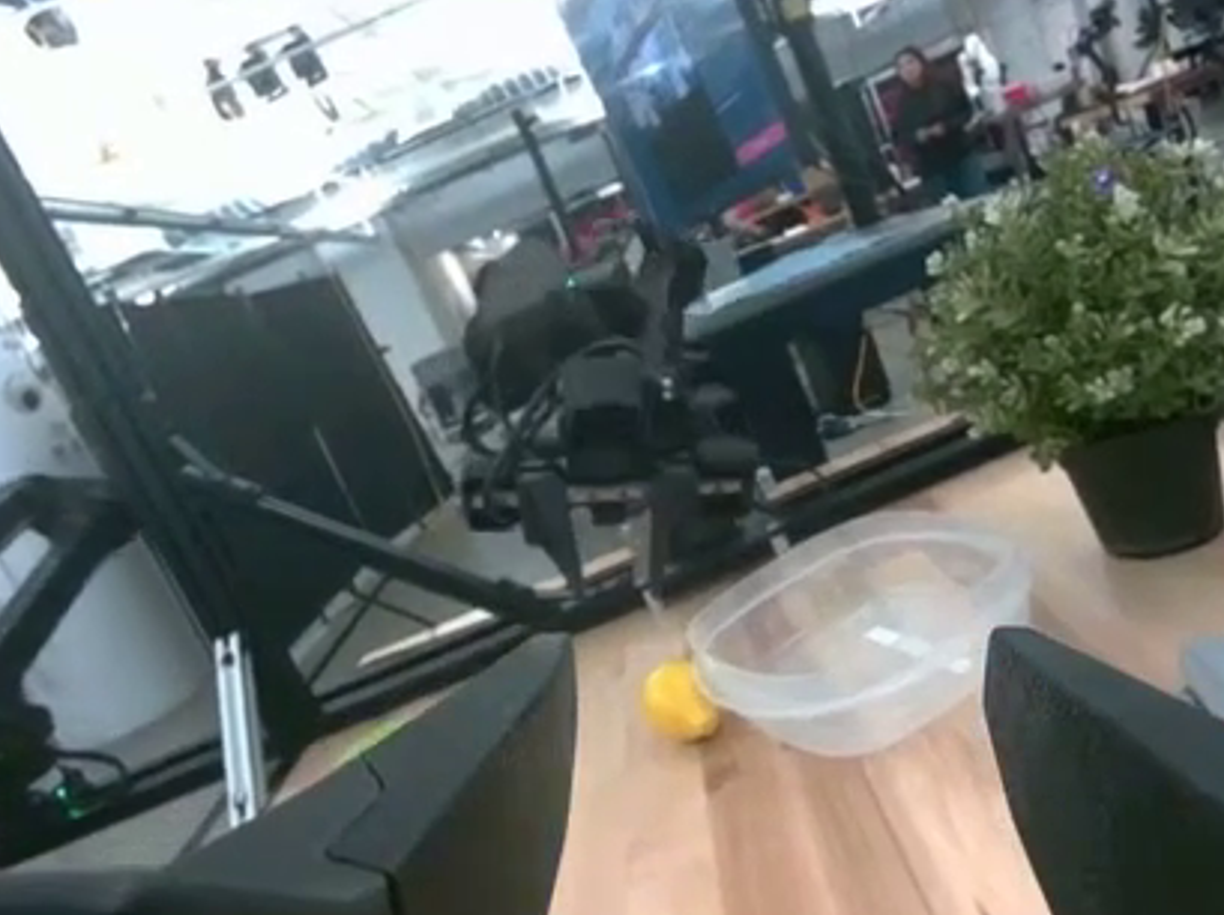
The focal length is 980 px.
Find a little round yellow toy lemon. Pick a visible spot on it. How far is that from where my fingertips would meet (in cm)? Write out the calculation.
Where the fingertips would meet: pixel (788, 664), depth ≈ 10.9 cm
Little round yellow toy lemon: pixel (677, 707), depth ≈ 52.4 cm
Ahead = object depth - fingertip depth = 52.4 - 10.9 = 41.5 cm
Right of the fingertips ≈ -1.9 cm
Down from the fingertips ≈ 9.3 cm
Total distance = √(ahead² + right² + down²) = √(41.5² + (-1.9)² + 9.3²) = 42.6 cm
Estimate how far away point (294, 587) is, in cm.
76.9
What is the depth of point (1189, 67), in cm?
385.4
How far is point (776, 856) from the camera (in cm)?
41.7
